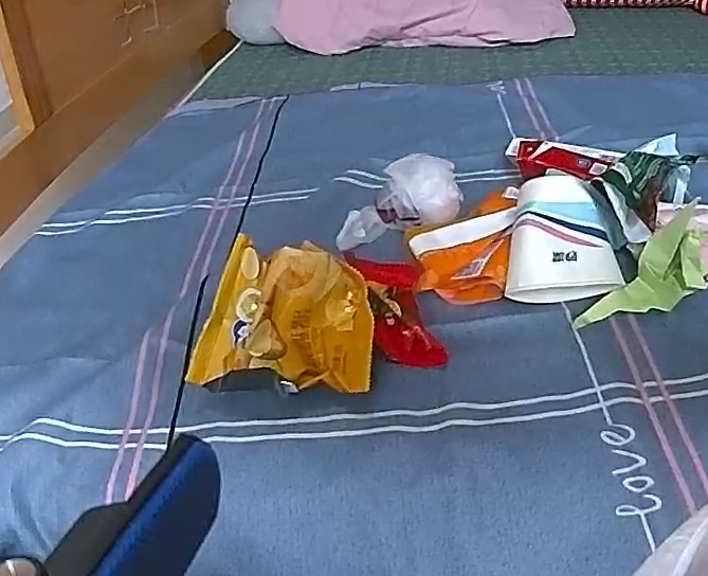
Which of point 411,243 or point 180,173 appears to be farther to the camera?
point 180,173

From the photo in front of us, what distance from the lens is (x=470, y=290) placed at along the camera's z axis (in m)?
0.48

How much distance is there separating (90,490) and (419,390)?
233mm

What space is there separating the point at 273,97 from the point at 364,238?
16.06 inches

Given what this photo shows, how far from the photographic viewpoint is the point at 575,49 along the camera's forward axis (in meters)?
0.93

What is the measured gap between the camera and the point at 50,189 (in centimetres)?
71.3

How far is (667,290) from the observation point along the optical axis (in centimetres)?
43.3

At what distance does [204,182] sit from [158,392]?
0.31 m

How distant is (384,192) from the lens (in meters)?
0.55

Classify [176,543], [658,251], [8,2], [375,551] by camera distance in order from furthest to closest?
1. [8,2]
2. [658,251]
3. [375,551]
4. [176,543]

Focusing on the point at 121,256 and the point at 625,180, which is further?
the point at 121,256

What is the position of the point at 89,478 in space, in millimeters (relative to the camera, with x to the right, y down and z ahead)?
(-183, 126, 402)

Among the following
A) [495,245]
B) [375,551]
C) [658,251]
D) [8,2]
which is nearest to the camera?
[375,551]

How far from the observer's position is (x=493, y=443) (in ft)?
1.25

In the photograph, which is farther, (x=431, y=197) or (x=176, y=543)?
(x=431, y=197)

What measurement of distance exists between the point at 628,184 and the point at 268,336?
28.7 centimetres

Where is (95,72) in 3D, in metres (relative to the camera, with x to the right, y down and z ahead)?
(-0.354, -0.276, 0.788)

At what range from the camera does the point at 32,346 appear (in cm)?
51.6

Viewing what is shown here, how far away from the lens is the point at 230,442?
1.358 feet

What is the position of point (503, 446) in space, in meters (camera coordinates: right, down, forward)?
(0.088, 0.096, 0.378)

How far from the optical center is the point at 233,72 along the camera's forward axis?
3.361 ft

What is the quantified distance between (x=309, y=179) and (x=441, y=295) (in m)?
0.25

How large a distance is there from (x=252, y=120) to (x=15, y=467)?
55.6cm
